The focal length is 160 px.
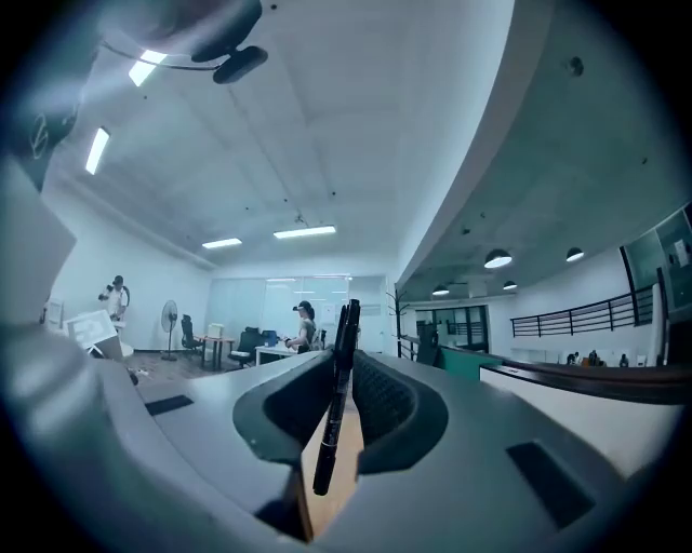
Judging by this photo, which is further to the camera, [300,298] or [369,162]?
[300,298]

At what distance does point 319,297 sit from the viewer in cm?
375.8

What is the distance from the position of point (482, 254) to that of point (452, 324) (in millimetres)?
2731

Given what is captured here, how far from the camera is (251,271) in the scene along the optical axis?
4.135 meters

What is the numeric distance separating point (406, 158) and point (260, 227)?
391.6 cm

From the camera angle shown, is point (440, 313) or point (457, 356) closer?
point (457, 356)

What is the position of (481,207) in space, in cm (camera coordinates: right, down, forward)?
(263.8, -127.0, 249.8)

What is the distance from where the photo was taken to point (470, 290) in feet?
14.867

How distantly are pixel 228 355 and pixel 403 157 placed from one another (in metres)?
4.867

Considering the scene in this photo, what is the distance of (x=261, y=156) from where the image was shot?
7.595 feet

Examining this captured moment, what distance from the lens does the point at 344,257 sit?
3.914m

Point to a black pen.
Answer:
(332, 409)

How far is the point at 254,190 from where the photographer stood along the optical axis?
9.892ft

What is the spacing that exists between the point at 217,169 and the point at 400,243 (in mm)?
3938

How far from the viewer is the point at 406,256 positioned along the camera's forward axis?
2.661 m

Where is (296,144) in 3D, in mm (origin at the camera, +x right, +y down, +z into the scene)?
(-780, -2085, 2174)

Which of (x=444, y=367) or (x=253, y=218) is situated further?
(x=253, y=218)

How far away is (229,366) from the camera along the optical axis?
3127 millimetres
